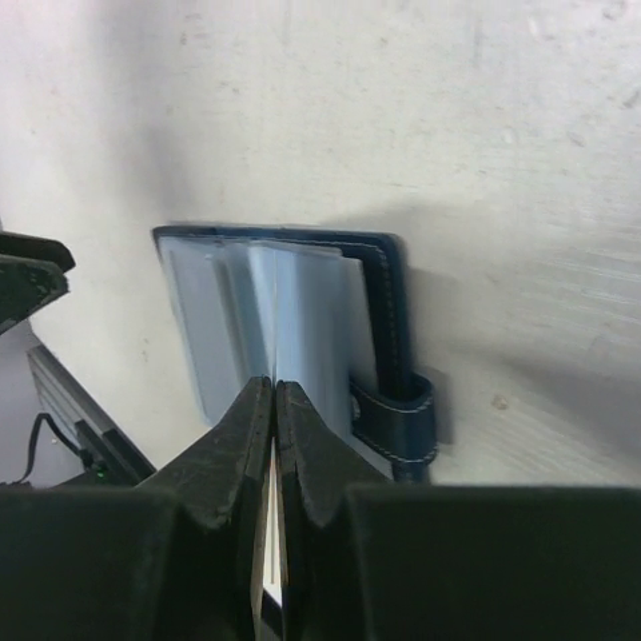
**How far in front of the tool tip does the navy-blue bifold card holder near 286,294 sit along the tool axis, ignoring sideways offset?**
About 53 mm along the axis.

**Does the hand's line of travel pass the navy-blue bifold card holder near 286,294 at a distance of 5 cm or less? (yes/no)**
Yes

